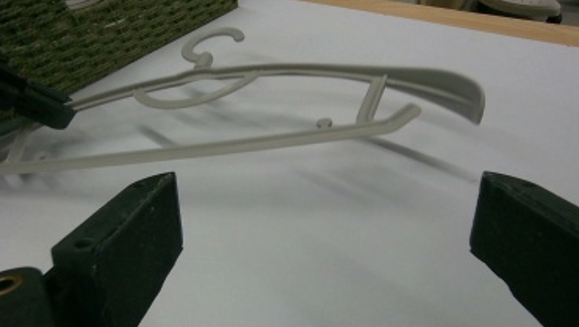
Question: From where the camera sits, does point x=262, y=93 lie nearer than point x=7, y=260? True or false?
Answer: false

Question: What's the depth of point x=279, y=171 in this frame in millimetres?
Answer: roughly 260 mm

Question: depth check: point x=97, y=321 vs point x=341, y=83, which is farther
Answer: point x=341, y=83

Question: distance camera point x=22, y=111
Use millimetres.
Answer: roughly 283 mm

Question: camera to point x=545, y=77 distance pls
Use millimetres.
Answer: roughly 298 mm

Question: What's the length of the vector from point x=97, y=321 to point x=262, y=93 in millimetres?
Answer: roughly 295 mm

